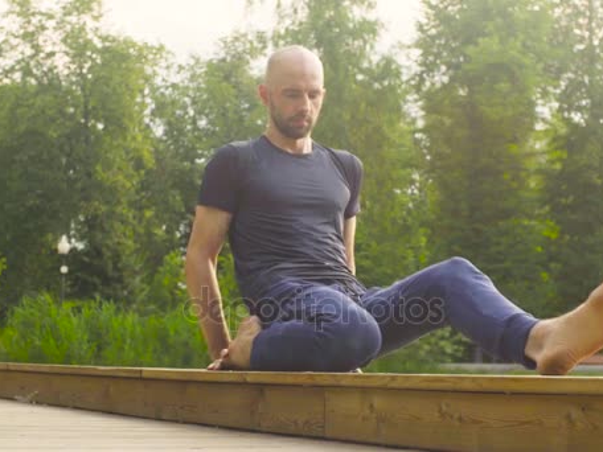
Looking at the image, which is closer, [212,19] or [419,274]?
[419,274]

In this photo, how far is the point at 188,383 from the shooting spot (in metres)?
4.84

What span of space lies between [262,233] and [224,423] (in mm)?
818

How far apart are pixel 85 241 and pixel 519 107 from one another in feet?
56.7

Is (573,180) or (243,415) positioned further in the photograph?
(573,180)

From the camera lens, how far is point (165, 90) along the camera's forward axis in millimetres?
45747

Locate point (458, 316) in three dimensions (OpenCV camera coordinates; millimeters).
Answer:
(505, 292, 3655)

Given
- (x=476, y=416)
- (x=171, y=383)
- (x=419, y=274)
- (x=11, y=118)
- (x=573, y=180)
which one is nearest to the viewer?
(x=476, y=416)

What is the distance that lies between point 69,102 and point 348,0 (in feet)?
36.4

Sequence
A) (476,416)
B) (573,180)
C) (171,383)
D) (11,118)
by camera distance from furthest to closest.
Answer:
(11,118) > (573,180) > (171,383) > (476,416)

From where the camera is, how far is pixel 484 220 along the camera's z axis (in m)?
32.0

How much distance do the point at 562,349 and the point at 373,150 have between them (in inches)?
1205

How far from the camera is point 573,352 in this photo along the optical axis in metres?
3.21

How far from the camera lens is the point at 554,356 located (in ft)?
10.6

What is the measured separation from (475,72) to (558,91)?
4.20 metres

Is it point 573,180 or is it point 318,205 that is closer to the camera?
point 318,205

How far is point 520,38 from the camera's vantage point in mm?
32623

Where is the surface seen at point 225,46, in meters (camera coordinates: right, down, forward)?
(-3.11, -7.34, 46.57)

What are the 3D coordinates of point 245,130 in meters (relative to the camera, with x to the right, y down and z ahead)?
(-2.07, -3.53, 41.90)

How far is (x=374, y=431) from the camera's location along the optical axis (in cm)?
358

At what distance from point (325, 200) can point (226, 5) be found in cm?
3275

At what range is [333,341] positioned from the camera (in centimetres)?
398

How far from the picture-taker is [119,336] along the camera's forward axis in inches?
319
